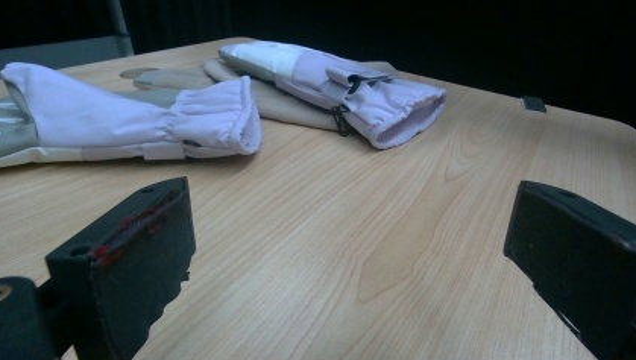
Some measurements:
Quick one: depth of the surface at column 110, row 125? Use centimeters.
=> 22.6 centimeters
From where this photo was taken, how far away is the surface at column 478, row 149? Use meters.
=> 0.284 meters
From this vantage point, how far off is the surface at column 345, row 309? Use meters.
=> 0.149 meters
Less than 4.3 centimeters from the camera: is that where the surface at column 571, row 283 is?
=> No
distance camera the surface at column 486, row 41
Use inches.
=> 17.6 inches
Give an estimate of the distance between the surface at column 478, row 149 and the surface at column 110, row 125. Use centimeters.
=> 28.9 centimeters
